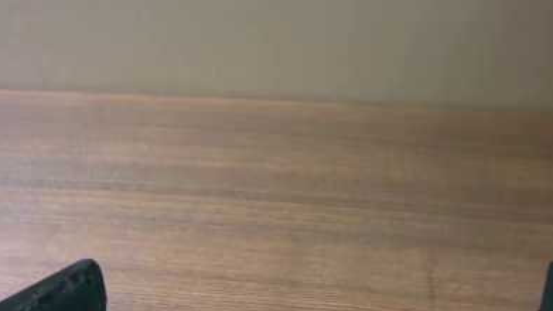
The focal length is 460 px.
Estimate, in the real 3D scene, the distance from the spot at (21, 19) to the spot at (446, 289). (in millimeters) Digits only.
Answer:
632
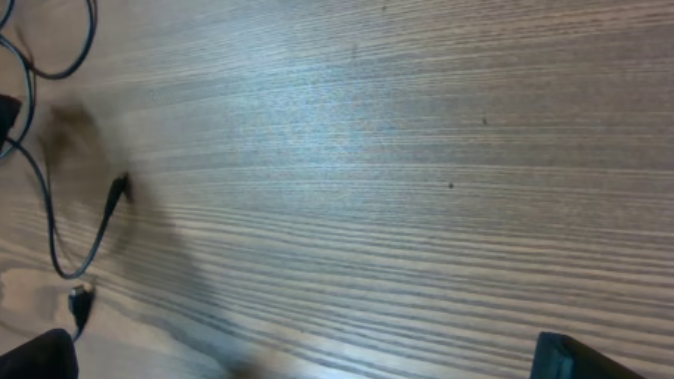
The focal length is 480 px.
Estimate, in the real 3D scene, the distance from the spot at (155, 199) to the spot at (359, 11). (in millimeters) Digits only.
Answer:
269
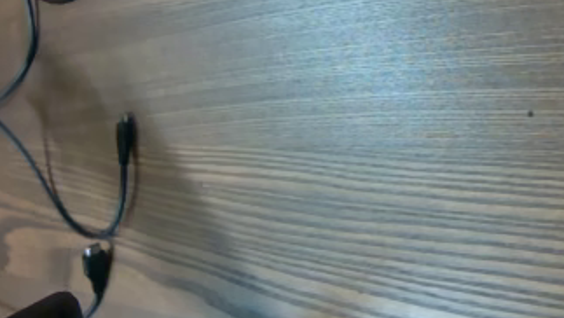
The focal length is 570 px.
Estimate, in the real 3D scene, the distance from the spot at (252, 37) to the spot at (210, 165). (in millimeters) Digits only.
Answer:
111
